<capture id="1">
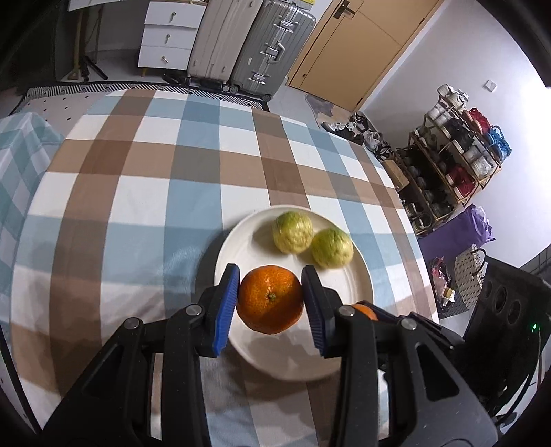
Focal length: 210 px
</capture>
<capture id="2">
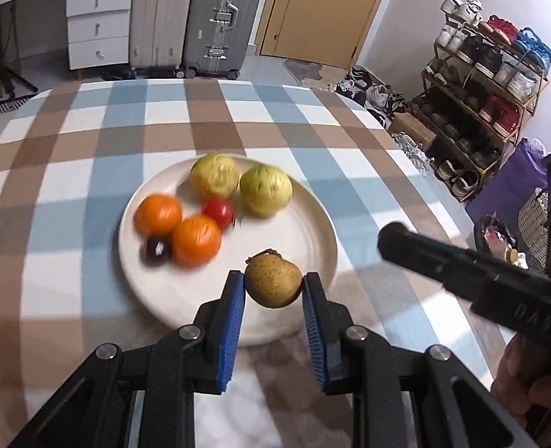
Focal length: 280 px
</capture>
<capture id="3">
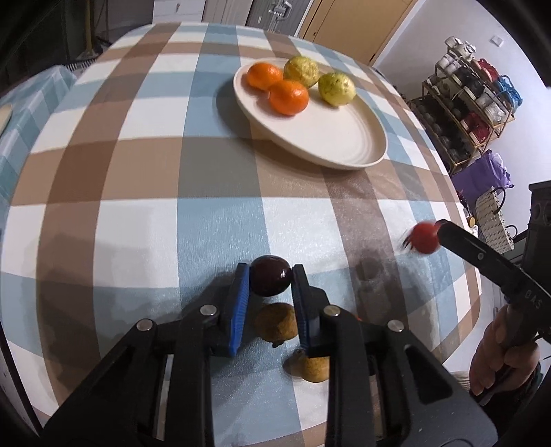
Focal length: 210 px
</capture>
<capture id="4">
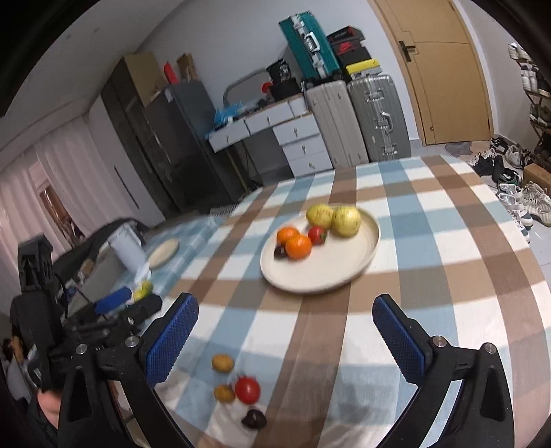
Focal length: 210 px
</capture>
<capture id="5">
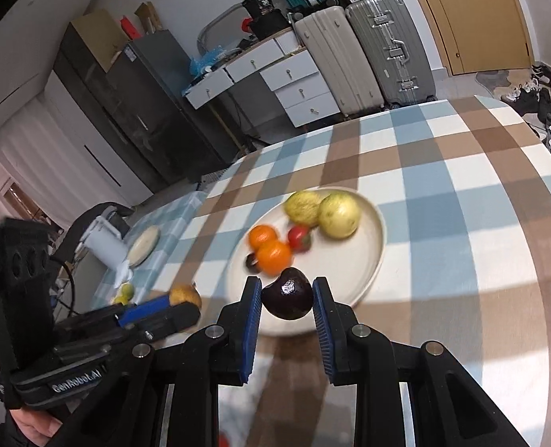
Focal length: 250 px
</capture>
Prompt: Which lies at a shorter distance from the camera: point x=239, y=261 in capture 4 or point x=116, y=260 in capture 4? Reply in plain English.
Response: Point x=239, y=261 in capture 4.

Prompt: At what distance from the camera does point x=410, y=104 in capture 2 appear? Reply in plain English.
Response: About 59.1in from the camera.

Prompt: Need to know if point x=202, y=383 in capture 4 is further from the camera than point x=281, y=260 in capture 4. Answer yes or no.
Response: no

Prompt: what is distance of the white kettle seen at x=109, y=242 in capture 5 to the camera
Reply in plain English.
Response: The white kettle seen at x=109, y=242 in capture 5 sits about 36.6in away.

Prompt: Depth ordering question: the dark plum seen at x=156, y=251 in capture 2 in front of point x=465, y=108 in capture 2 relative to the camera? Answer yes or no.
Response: yes

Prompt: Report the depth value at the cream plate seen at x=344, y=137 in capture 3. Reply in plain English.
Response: Somewhere near 9.3in.

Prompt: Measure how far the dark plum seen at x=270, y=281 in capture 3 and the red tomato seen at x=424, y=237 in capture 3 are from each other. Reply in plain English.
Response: I'd say 4.7in.

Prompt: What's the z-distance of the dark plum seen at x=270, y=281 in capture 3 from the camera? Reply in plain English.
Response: The dark plum seen at x=270, y=281 in capture 3 sits about 4.7in away.

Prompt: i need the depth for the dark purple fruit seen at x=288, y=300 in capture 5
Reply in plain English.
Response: Maybe 4.7in.

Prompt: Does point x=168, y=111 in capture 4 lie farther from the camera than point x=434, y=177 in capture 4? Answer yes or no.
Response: yes

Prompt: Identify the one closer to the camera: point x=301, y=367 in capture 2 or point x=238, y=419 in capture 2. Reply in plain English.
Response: Point x=238, y=419 in capture 2, I think.

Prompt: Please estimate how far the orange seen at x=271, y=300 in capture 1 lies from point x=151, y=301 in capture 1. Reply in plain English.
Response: I'd say 5.0in.

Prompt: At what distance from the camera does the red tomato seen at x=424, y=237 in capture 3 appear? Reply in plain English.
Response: Around 5.1in.

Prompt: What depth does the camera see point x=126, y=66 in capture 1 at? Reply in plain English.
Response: Maybe 40.0in.

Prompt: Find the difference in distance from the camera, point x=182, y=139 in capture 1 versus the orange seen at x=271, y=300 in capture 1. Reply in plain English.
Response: Approximately 6.6in.

